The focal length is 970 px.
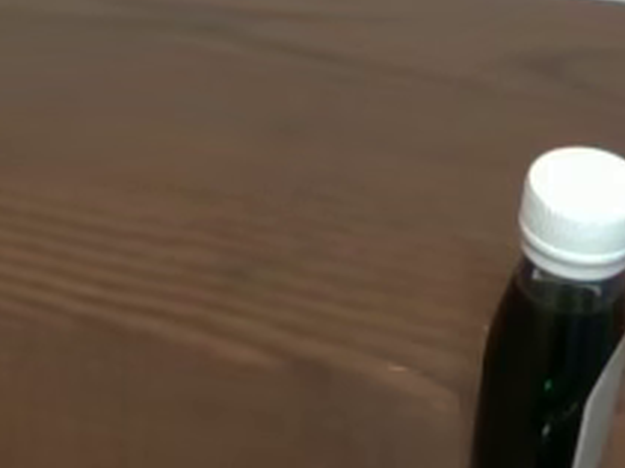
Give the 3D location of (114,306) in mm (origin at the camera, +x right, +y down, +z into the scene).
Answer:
(-73, 26, 366)

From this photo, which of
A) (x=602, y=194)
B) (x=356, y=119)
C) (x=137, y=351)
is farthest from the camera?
(x=356, y=119)

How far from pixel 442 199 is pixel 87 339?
15.9cm

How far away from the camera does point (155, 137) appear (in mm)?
459

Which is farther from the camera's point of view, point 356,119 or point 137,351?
point 356,119

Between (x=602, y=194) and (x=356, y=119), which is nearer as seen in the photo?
(x=602, y=194)

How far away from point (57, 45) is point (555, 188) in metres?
0.379

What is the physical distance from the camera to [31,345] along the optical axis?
0.351m

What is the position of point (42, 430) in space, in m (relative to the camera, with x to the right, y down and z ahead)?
(-0.086, 0.062, 0.320)

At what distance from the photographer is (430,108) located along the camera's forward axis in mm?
479

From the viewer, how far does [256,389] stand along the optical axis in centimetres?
33.2

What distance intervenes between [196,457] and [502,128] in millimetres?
233

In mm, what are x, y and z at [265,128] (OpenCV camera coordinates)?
(-22, -51, 465)

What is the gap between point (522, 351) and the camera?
0.821 ft

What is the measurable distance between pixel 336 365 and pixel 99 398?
80mm

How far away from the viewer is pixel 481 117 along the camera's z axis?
0.470 metres

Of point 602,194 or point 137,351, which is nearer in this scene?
point 602,194

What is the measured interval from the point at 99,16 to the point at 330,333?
301mm

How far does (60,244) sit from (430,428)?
0.170 m

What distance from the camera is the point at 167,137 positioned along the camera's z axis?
45.8 centimetres

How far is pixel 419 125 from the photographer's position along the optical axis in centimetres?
46.6

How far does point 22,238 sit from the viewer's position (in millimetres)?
400

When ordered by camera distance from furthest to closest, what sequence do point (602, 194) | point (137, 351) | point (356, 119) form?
point (356, 119) → point (137, 351) → point (602, 194)
